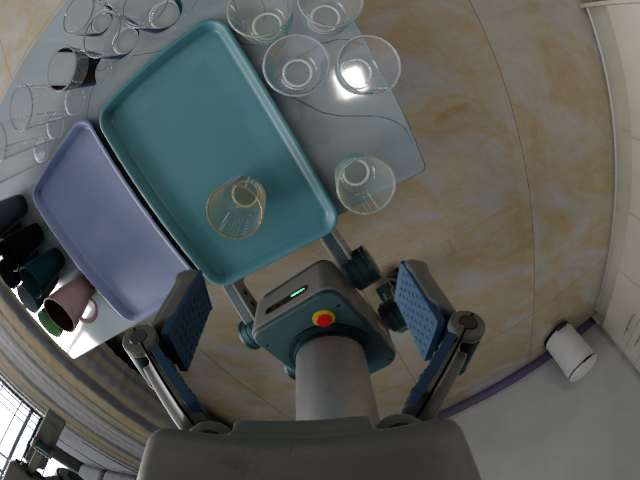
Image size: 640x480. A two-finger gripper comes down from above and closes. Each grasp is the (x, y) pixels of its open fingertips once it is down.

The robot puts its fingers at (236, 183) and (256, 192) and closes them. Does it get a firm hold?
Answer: No

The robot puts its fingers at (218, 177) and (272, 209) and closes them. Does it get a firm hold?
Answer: Yes

